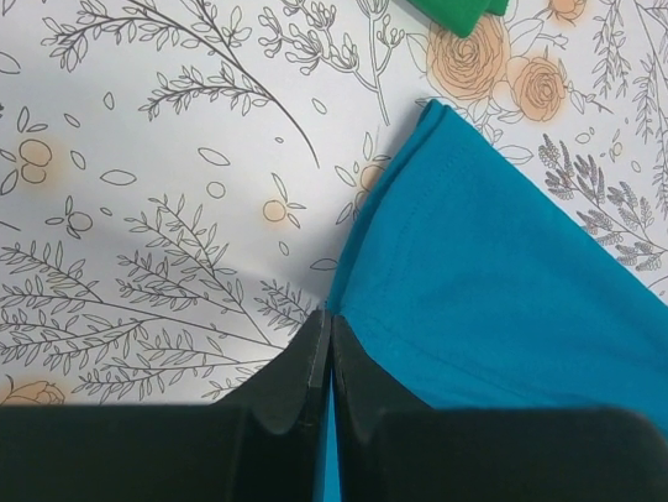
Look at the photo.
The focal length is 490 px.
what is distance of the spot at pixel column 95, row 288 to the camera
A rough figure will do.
Around 16 centimeters
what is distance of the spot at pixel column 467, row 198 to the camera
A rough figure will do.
Around 20 centimeters
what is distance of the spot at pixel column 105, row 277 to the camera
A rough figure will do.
Around 16 centimeters
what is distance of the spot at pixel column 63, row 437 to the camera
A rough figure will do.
Around 3 centimeters
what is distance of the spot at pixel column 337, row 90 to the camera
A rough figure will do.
Around 18 centimeters
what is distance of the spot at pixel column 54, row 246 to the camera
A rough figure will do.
Around 16 centimeters
